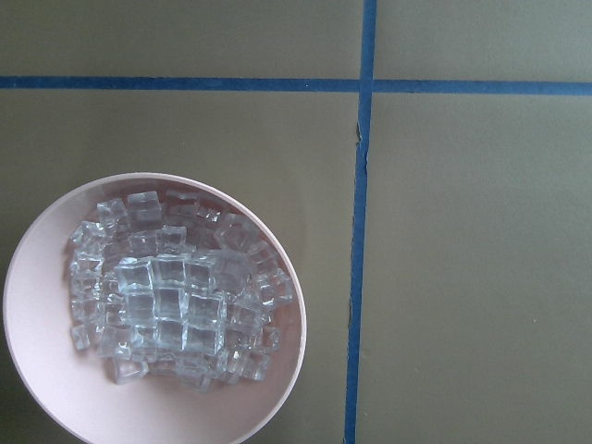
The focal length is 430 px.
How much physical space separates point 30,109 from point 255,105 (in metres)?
0.191

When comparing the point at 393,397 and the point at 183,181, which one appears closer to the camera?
the point at 183,181

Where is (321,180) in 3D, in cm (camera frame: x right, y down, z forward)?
(2.0, -3.3, 35.9)

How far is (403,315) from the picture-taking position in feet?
1.233

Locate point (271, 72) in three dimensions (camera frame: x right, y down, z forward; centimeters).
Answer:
(-2.1, -12.0, 34.6)

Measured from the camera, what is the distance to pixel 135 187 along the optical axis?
0.293 meters

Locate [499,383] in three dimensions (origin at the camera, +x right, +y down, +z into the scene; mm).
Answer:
(181, 146, 383)

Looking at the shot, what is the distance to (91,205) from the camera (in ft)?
0.986

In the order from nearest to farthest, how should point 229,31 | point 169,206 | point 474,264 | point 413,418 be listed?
point 169,206 < point 229,31 < point 474,264 < point 413,418

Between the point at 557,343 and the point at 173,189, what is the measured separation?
0.351m

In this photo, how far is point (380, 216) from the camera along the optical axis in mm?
362

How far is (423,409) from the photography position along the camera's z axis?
39.0cm

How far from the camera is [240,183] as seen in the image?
36.1 centimetres

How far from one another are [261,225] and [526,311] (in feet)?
0.838

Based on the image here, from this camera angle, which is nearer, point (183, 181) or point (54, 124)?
point (183, 181)

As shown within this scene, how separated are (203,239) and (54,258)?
10.8cm

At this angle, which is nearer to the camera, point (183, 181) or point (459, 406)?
point (183, 181)

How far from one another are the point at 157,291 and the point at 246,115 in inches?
6.17

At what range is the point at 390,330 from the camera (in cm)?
37.8

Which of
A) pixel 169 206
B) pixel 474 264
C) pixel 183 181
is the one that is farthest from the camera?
pixel 474 264

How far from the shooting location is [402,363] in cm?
38.3

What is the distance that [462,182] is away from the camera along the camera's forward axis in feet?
1.163
